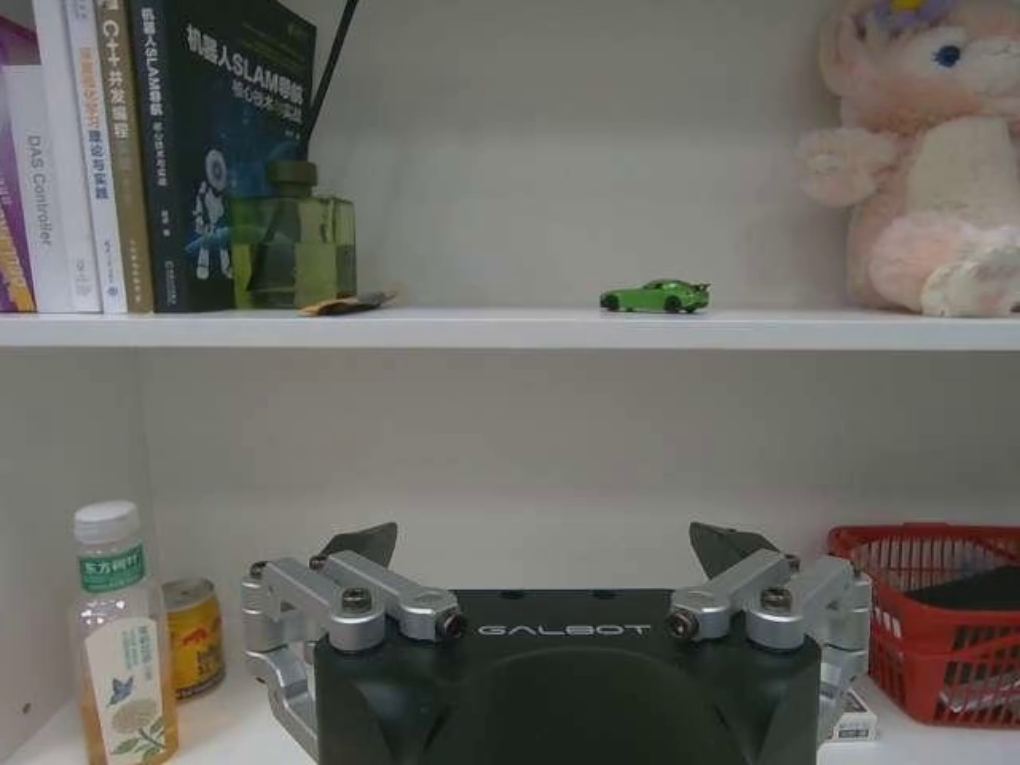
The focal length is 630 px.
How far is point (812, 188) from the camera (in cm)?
52.1
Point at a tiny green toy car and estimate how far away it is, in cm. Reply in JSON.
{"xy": [655, 297], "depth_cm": 46.1}
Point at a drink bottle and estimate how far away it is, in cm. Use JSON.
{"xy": [117, 654], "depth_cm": 44.8}
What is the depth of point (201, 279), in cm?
46.2
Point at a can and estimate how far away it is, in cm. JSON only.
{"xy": [196, 635], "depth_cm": 55.2}
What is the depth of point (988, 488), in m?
0.658
